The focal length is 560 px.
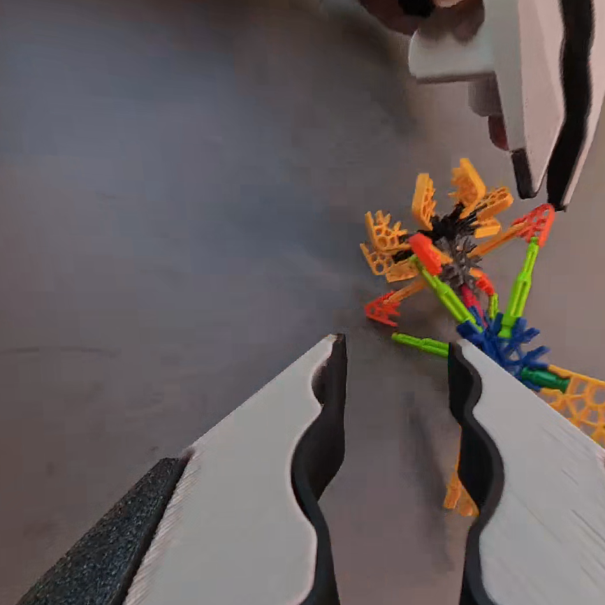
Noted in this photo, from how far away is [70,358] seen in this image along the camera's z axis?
213mm

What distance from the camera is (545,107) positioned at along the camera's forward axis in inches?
7.43

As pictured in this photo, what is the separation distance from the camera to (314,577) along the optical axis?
0.228 feet

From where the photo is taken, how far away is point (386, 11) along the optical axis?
26.7cm

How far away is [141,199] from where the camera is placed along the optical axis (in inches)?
9.74

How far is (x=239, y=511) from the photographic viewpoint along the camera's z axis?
8.4 cm

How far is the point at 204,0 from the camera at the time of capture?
0.999 feet

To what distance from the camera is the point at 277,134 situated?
10.72 inches
